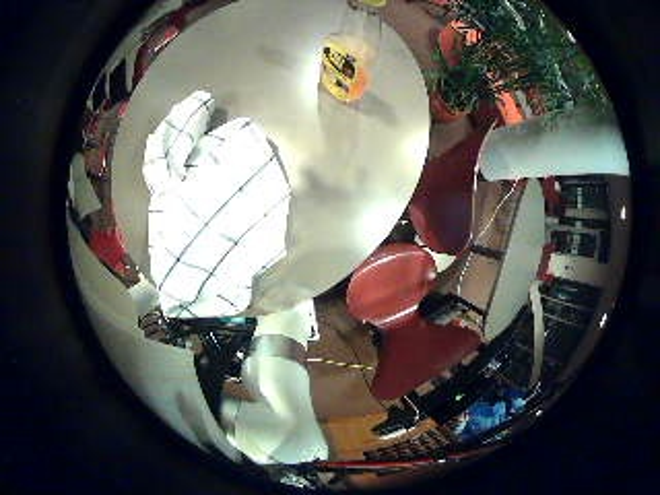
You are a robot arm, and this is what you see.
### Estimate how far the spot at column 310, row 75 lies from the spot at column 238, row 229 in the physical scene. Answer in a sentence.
The straight-line distance between the spot at column 238, row 229 and the spot at column 310, row 75 is 297 mm.

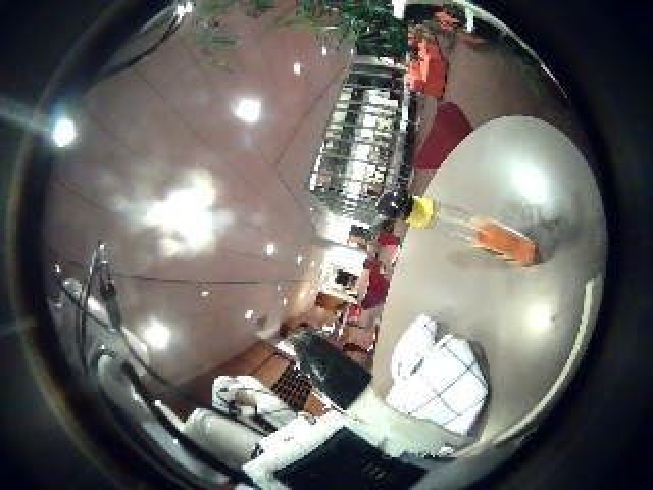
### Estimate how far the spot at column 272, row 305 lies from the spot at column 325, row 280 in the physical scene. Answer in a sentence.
The straight-line distance between the spot at column 325, row 280 and the spot at column 272, row 305 is 2927 mm.

